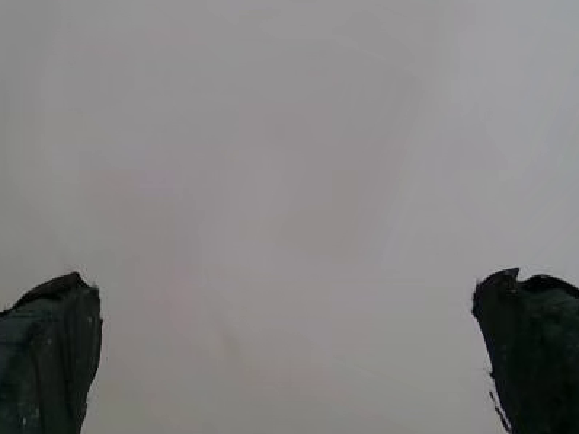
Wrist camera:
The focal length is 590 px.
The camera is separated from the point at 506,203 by 37 cm.
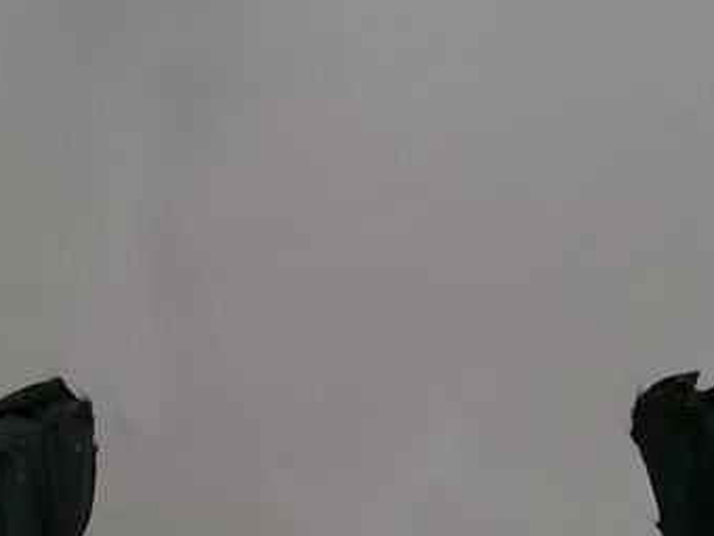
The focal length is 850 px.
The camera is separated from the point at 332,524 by 40 cm.
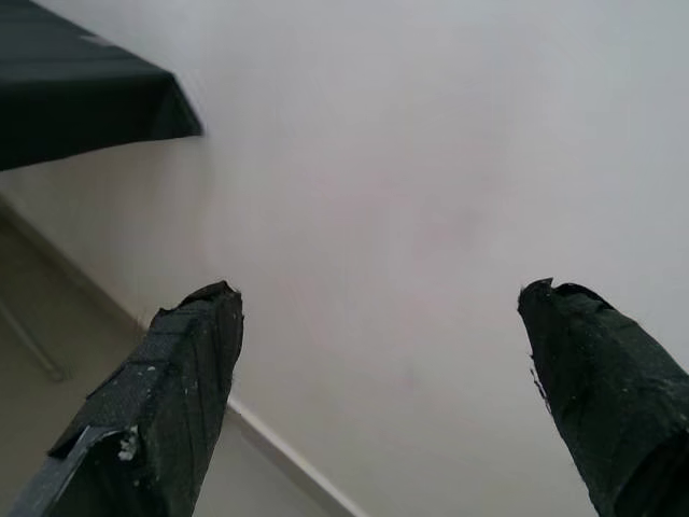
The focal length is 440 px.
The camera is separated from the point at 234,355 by 10 cm.
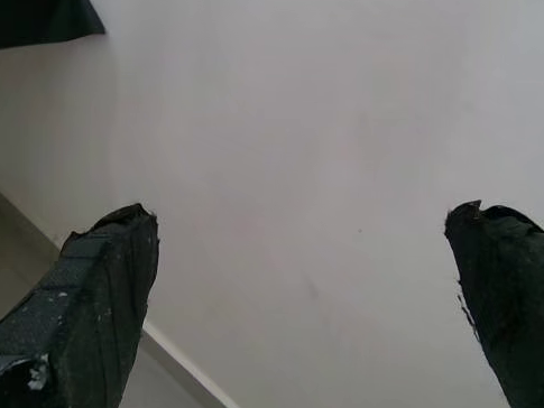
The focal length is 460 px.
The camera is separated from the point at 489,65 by 35 cm.
